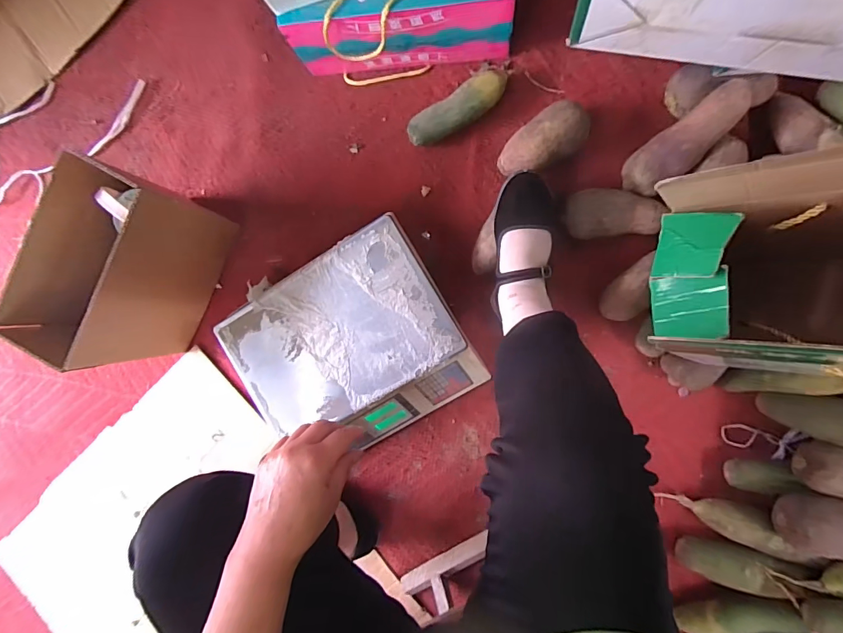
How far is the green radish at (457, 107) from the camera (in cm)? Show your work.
Edge pixels: (411, 142), (508, 73)
Actual span ≈ 19.1 cm
Span in the image = √((508 - 411)² + (142 - 73)²) = 119 px
Focal length ≈ 420 px
Depth = focal length × actual span / span in the image = 420 × 19.1 / 119 = 67.4 cm
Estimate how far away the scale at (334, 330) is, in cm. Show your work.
Edge pixels: (255, 406), (441, 293)
Actual span ≈ 35.1 cm
Span in the image = √((441 - 255)² + (406 - 293)²) = 218 px
Depth = focal length × actual span / span in the image = 420 × 35.1 / 218 = 67.6 cm
